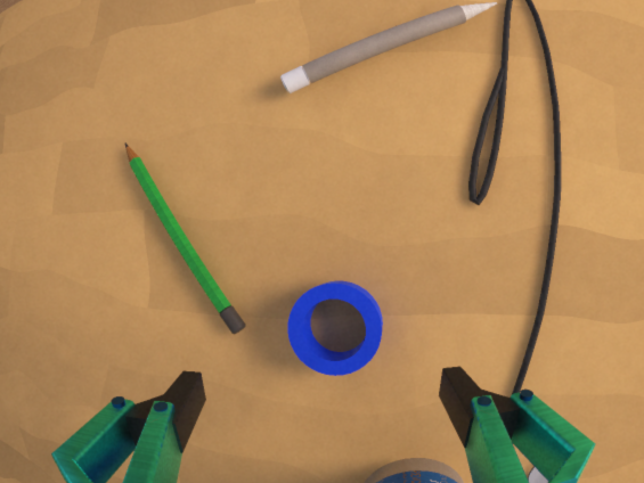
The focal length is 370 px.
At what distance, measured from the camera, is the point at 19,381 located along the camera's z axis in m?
0.252

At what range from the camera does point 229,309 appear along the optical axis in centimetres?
20.5

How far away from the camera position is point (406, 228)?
0.646 ft

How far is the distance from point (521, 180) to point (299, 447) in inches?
7.94

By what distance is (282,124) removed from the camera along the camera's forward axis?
0.697 feet

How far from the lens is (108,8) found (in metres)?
0.249

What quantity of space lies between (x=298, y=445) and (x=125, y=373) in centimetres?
12.8

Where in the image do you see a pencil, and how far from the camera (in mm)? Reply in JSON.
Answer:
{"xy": [185, 245], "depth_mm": 211}

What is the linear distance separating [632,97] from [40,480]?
59.5 centimetres

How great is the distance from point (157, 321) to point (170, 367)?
0.101 ft

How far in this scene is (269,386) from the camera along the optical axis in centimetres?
20.7

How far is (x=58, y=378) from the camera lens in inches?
9.48

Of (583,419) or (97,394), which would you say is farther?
(97,394)

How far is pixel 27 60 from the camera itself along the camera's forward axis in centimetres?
26.9

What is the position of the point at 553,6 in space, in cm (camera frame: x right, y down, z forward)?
(15.5, -15.7, 18.3)

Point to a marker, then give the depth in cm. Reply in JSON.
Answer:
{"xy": [380, 44], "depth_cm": 19.2}

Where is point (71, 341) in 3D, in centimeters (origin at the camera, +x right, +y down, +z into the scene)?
(-19.4, 7.8, 23.8)

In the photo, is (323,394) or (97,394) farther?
(97,394)

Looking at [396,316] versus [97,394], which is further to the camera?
[97,394]
